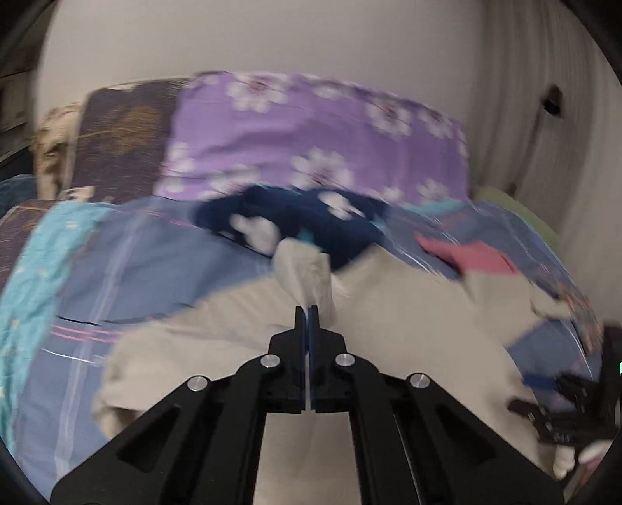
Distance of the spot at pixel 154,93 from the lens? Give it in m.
Roughly 0.664m.
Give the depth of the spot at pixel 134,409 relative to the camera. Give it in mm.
Looks like 157mm.
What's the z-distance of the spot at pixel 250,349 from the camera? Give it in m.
Maybe 0.254m.
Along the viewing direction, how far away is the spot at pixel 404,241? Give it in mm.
The depth is 580mm.
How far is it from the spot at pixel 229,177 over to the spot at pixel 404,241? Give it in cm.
Close to 61.1cm.
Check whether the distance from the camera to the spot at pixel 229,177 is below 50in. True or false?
true
